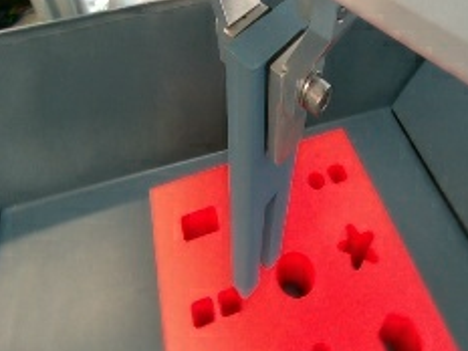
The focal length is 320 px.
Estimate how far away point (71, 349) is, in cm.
30.9
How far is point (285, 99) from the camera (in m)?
0.119
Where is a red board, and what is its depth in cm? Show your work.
Position in the image: (343, 343)
Opposite edges: (166, 346), (416, 268)
Size in pixels = √((416 - 166)² + (346 - 268)²) = 262 px
Physical size ≈ 23.1 cm
Depth = focal length · physical size / size in pixels = 320 · 23.1 / 262 = 28.2 cm
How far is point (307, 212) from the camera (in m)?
0.321
